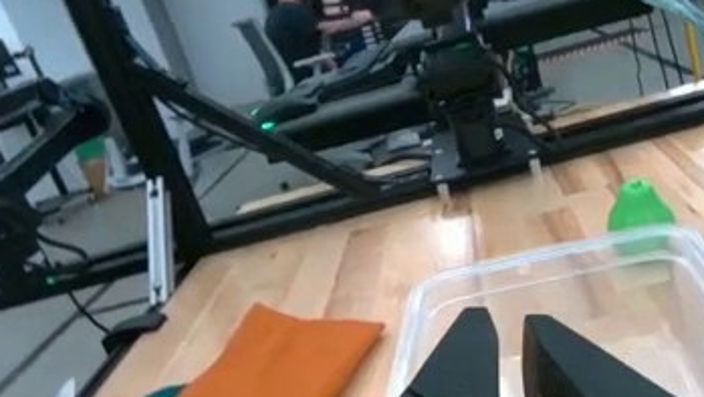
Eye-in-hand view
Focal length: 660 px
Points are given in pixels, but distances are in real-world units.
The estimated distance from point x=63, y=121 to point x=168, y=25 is 4.16 m.
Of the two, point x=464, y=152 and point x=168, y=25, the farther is point x=168, y=25.
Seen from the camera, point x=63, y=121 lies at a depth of 0.96 m.
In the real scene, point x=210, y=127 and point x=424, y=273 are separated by 0.34 m, point to point.
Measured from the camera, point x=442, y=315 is 0.39 m away.
